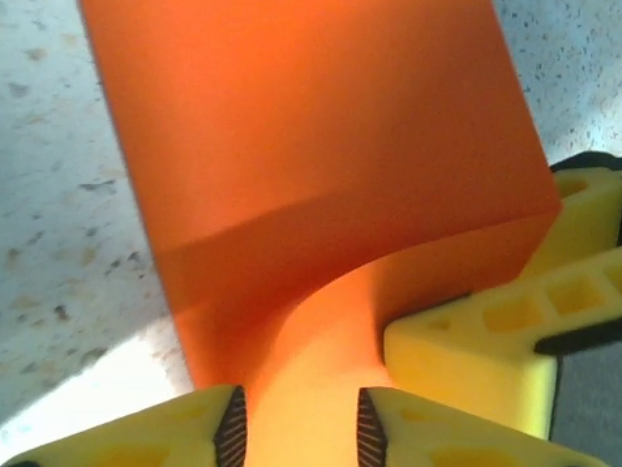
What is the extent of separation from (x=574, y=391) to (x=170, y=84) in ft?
0.313

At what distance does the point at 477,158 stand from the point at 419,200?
18 mm

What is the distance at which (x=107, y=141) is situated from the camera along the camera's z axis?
0.100 m

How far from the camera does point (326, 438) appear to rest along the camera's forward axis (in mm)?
131

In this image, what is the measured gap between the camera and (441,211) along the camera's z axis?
125 mm

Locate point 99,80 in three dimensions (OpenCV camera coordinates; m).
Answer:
(-0.041, -0.030, 0.097)

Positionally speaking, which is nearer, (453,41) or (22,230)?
(22,230)

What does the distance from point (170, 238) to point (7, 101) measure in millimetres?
40

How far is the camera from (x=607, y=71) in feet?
0.724

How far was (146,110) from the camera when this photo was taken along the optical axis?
0.335ft

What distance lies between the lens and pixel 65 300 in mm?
100

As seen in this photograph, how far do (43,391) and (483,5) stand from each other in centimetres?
13.6

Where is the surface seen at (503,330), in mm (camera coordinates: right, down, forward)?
(40, 20, 106)

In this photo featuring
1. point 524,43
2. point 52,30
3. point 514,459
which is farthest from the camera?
point 524,43

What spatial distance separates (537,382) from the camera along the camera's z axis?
0.290ft

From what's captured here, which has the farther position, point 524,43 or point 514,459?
point 524,43

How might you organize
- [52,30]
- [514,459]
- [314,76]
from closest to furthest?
[514,459] → [52,30] → [314,76]

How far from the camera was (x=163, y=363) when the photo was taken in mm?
114

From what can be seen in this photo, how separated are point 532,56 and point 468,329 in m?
0.127

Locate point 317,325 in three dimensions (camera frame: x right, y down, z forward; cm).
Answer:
(0.1, 2.1, 11.7)

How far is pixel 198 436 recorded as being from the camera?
0.071m

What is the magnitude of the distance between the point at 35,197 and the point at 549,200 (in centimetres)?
11.3

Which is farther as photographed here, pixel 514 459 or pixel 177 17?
pixel 177 17
